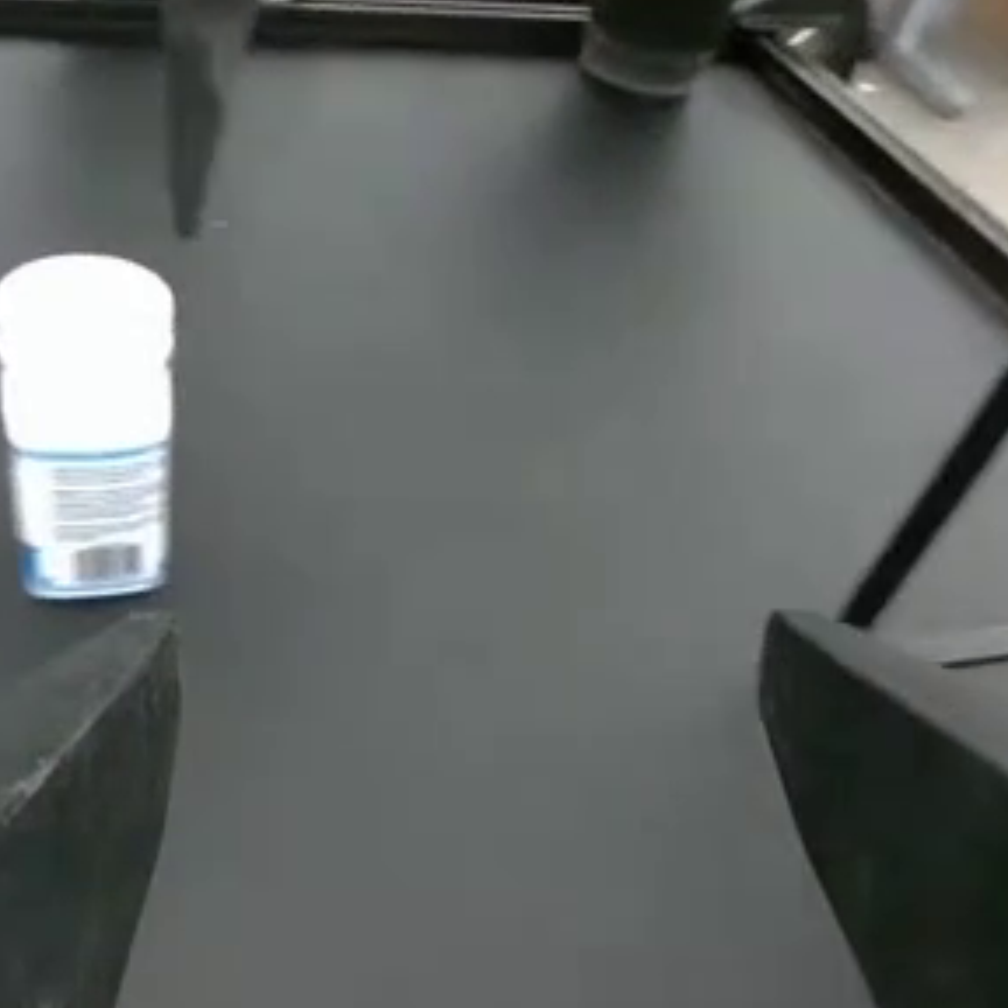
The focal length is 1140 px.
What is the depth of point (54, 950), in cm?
7.4
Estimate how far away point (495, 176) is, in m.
0.527
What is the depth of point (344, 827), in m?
0.273
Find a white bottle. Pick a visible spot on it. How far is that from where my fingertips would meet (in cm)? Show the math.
Where the fingertips would meet: pixel (469, 653), depth: about 10.9 cm
White bottle: pixel (85, 309), depth: about 26.9 cm
Ahead = object depth - fingertip depth = 26.9 - 10.9 = 16.0 cm
Right of the fingertips: about -7.6 cm
Down from the fingertips: about -5.4 cm
Total distance = sqrt(ahead^2 + right^2 + down^2) = sqrt(16.0^2 + (-7.6)^2 + (-5.4)^2) = 18.5 cm
